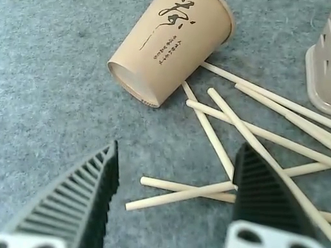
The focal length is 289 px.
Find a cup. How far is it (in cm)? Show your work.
Location: (172, 38)
Opposite edges: (141, 17), (200, 64)
Apparent span = sqrt((200 - 141)**2 + (64 - 17)**2) = 75 px
Physical span ~ 5.4 cm
Depth = focal length * physical span / apparent span = 289 * 5.4 / 75 = 20.8 cm
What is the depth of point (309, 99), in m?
0.209
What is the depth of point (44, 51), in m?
0.278
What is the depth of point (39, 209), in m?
0.086
